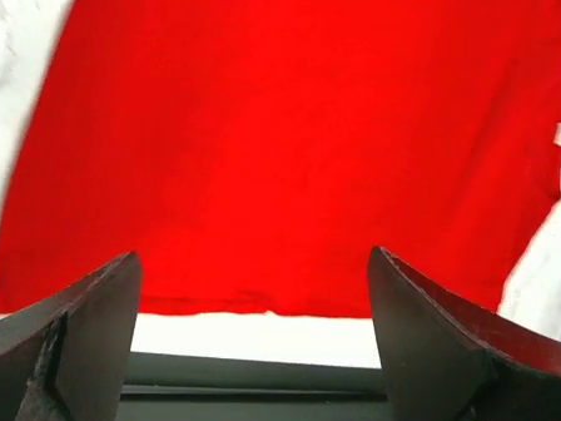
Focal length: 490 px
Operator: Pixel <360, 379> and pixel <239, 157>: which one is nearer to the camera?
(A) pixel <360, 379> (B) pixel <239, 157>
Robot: B
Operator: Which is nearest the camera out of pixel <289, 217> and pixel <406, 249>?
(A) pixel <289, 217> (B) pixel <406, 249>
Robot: A
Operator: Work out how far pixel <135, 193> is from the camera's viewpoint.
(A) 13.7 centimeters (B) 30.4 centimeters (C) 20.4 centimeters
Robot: B
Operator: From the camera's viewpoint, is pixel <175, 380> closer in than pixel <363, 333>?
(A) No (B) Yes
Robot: B
